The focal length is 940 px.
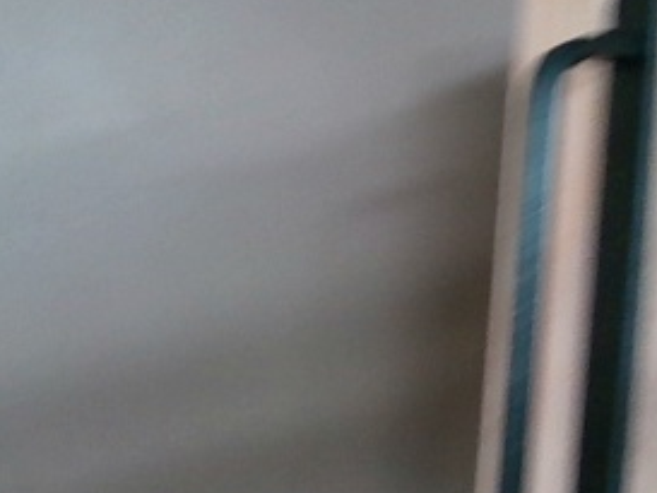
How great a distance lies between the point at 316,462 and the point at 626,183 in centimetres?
29.7

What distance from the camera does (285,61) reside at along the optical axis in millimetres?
513

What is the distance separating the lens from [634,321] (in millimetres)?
273

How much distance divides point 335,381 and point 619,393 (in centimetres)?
26.5

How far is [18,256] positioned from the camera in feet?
1.567

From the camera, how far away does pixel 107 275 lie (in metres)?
0.490

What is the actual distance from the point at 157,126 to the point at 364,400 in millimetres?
189

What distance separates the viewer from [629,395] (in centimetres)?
27.3

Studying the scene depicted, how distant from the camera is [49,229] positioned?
48.2cm

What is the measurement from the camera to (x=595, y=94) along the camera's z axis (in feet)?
0.999

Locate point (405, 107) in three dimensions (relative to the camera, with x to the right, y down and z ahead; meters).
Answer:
(0.041, -0.076, 0.531)

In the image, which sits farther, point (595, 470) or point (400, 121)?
point (400, 121)

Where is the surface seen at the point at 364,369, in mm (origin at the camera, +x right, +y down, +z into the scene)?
(20, 70, 527)

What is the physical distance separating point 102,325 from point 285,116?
0.149m

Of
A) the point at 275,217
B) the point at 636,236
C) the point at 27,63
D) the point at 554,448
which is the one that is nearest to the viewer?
the point at 636,236

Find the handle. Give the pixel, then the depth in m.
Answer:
(576, 306), 0.312 m

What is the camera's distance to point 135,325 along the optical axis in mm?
494

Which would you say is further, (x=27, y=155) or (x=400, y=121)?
(x=400, y=121)
